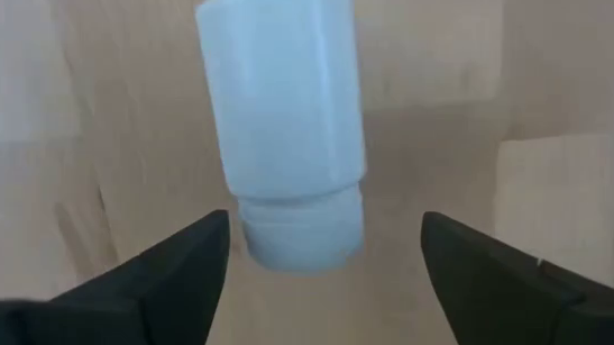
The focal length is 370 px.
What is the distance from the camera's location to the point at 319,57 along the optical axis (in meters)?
0.09

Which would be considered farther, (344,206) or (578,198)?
(578,198)

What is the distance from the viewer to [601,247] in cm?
13.7

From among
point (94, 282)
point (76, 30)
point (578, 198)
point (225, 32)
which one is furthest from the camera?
point (578, 198)

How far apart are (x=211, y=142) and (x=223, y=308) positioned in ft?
0.21

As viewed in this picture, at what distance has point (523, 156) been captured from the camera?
0.13m

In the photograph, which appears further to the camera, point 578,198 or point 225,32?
point 578,198

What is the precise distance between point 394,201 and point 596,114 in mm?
72

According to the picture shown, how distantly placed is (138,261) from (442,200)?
100mm

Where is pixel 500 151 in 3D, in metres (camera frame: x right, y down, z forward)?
(0.065, -0.007, 0.126)

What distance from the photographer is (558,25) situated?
116 mm

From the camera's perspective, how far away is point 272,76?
0.276 feet

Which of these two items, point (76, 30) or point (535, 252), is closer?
point (76, 30)

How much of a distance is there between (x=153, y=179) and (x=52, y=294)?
0.06 meters

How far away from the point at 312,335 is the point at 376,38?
0.11 metres

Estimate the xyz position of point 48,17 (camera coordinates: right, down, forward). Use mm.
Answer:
(-81, -48, 109)

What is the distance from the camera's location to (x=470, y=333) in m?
0.08

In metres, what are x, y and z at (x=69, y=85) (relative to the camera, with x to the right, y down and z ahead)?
(-0.078, -0.028, 0.114)

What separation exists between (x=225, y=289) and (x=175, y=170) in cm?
4.8

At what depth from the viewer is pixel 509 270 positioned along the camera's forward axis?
7.0cm

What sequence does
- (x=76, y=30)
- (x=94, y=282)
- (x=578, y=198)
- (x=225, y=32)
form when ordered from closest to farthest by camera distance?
1. (x=94, y=282)
2. (x=225, y=32)
3. (x=76, y=30)
4. (x=578, y=198)

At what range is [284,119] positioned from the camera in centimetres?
8.7

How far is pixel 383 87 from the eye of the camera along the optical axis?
0.389ft
